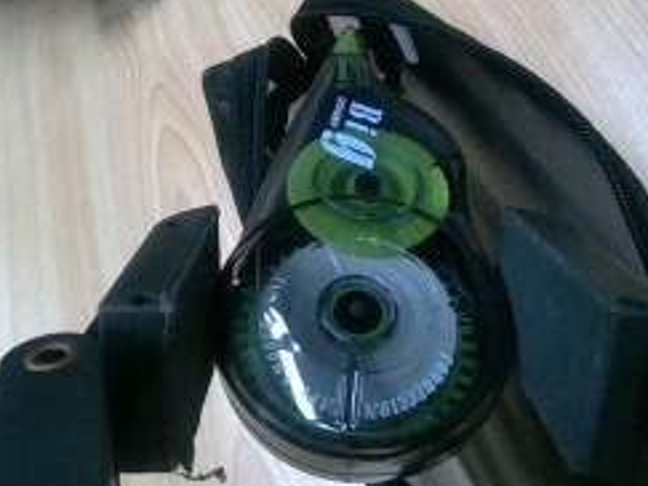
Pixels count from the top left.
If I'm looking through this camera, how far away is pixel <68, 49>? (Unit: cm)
32.5 cm
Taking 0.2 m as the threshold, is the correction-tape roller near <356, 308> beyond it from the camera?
nope
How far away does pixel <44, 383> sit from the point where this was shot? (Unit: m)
0.060 m
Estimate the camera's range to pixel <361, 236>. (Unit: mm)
88 mm
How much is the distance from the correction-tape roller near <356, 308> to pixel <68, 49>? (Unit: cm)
31.0 cm
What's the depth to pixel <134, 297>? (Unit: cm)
7.0 cm
